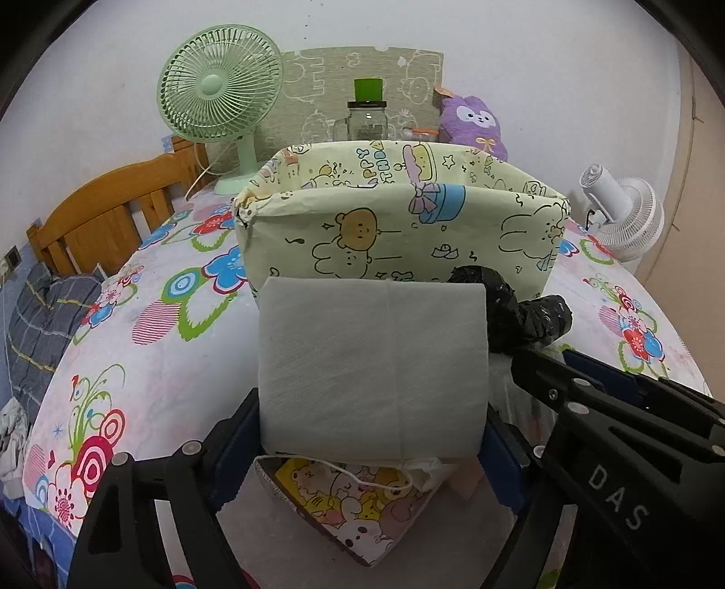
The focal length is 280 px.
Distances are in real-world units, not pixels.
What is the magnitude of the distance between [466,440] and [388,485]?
0.035 m

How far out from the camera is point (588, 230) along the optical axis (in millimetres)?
561

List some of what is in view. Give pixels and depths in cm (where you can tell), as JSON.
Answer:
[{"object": "green fan", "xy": [218, 95]}, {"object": "cartoon-printed pouch", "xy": [358, 503], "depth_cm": 9.1}, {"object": "yellow cartoon fabric bin", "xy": [399, 231], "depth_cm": 13.1}, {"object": "glass jar", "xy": [367, 118]}, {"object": "wooden headboard", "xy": [104, 213]}, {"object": "white folded cloth pack", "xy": [372, 367], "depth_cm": 9.0}]

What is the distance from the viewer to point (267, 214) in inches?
4.48

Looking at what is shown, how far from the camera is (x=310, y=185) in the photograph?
0.244 meters

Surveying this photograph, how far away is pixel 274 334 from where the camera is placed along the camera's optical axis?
0.095m

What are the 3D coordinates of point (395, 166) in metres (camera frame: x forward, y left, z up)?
(0.240, -0.029, 0.144)

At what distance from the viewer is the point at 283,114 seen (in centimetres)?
48.4

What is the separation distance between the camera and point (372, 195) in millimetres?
116

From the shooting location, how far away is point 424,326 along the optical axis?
93 millimetres

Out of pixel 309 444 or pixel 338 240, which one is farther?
pixel 338 240

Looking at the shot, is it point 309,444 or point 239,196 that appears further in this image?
point 239,196

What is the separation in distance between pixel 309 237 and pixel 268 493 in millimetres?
128

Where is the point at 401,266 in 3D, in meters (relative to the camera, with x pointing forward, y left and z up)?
(0.148, -0.020, 0.027)

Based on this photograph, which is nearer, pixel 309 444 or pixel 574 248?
pixel 309 444

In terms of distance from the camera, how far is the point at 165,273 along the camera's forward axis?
25.3cm

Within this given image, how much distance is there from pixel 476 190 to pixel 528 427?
130 millimetres

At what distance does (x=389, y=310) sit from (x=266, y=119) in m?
0.635
